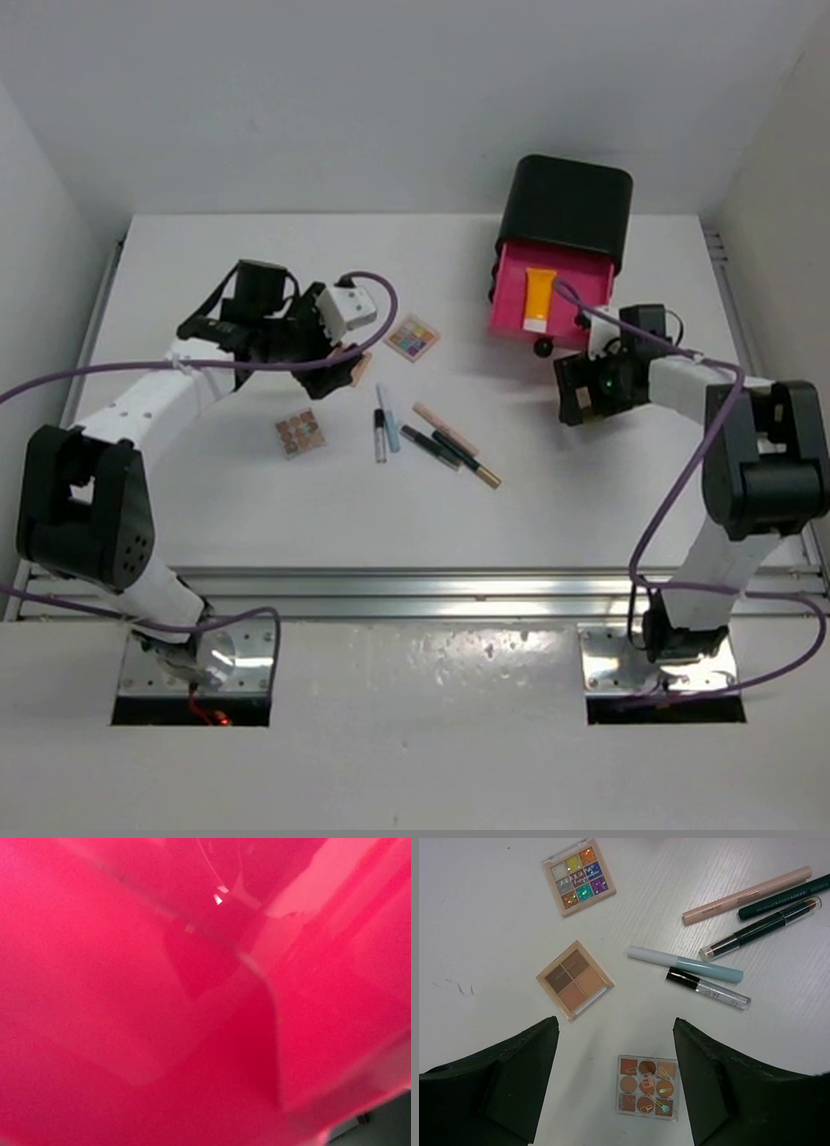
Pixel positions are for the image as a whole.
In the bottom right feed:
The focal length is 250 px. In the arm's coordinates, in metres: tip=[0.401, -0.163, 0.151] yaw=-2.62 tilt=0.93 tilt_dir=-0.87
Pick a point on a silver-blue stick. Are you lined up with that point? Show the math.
Silver-blue stick: pixel (685, 963)
Where the gripper would land if lowered straight down: (648, 1013)
Gap right in the image ≈ 0.042 m
Gap up in the image ≈ 0.052 m
Image right, in the arm's axes = (cos(yaw), sin(yaw)) = (cos(-2.62), sin(-2.62)) = (-0.867, -0.498)
Image up, in the arm's axes = (-sin(yaw), cos(yaw)) = (0.498, -0.867)
Move = gap right × image right + gap up × image up = 0.042 × (-0.867, -0.498) + 0.052 × (0.498, -0.867) = (-0.011, -0.066) m
Target = tip + move = (0.401, -0.163) + (-0.011, -0.066) = (0.390, -0.229) m
Length of the move = √((-0.011)² + (-0.066)²) = 0.067 m
Lined up (within 0.02 m)? 0.067 ≥ 0.02, so no
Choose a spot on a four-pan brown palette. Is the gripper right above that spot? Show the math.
Four-pan brown palette: pixel (574, 980)
Where the gripper would land if lowered straight down: (648, 1013)
Gap right in the image ≈ -0.084 m
Gap up in the image ≈ 0.038 m
Image right, in the arm's axes = (cos(yaw), sin(yaw)) = (cos(-2.62), sin(-2.62)) = (-0.867, -0.498)
Image up, in the arm's axes = (-sin(yaw), cos(yaw)) = (0.498, -0.867)
Move = gap right × image right + gap up × image up = -0.084 × (-0.867, -0.498) + 0.038 × (0.498, -0.867) = (0.092, 0.009) m
Target = tip + move = (0.401, -0.163) + (0.092, 0.009) = (0.493, -0.154) m
Length of the move = √(0.092² + 0.009²) = 0.092 m
Lined up (within 0.02 m)? 0.092 ≥ 0.02, so no
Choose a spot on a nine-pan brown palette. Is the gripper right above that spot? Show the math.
Nine-pan brown palette: pixel (647, 1086)
Where the gripper would land if lowered straight down: (648, 1013)
Gap right in the image ≈ -0.002 m
Gap up in the image ≈ -0.082 m
Image right, in the arm's axes = (cos(yaw), sin(yaw)) = (cos(-2.62), sin(-2.62)) = (-0.867, -0.498)
Image up, in the arm's axes = (-sin(yaw), cos(yaw)) = (0.498, -0.867)
Move = gap right × image right + gap up × image up = -0.002 × (-0.867, -0.498) + (-0.082) × (0.498, -0.867) = (-0.039, 0.072) m
Target = tip + move = (0.401, -0.163) + (-0.039, 0.072) = (0.362, -0.091) m
Length of the move = √((-0.039)² + 0.072²) = 0.082 m
Lined up (within 0.02 m)? 0.082 ≥ 0.02, so no
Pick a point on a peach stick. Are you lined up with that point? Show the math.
Peach stick: pixel (746, 894)
Where the gripper would land if lowered straight down: (648, 1013)
Gap right in the image ≈ 0.105 m
Gap up in the image ≈ 0.122 m
Image right, in the arm's axes = (cos(yaw), sin(yaw)) = (cos(-2.62), sin(-2.62)) = (-0.867, -0.498)
Image up, in the arm's axes = (-sin(yaw), cos(yaw)) = (0.498, -0.867)
Move = gap right × image right + gap up × image up = 0.105 × (-0.867, -0.498) + 0.122 × (0.498, -0.867) = (-0.030, -0.158) m
Target = tip + move = (0.401, -0.163) + (-0.030, -0.158) = (0.371, -0.321) m
Length of the move = √((-0.030)² + (-0.158)²) = 0.161 m
Lined up (within 0.02 m)? 0.161 ≥ 0.02, so no
